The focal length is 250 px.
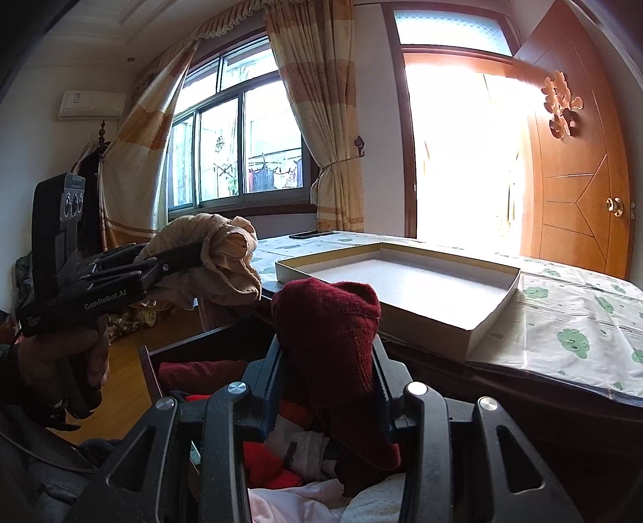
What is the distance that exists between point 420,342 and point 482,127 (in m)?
3.078

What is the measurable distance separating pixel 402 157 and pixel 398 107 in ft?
1.010

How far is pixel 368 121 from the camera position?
116.6 cm

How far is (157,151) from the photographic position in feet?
4.721

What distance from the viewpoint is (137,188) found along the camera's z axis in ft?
4.672

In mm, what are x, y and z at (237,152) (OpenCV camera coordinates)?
(-652, -932, 1596)

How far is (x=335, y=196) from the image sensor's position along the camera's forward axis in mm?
1261

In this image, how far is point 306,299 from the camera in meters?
0.103

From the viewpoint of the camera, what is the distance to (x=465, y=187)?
232.7 cm

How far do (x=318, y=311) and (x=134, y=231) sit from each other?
2.081 m

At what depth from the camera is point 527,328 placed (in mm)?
189

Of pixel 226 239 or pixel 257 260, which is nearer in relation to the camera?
pixel 226 239

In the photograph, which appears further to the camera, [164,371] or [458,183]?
[458,183]

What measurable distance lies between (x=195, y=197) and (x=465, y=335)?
2155mm

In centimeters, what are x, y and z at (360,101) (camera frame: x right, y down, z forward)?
(20.5, -100.4, 113.5)

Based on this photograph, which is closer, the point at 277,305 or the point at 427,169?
the point at 277,305

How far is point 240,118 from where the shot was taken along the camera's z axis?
149.0 cm
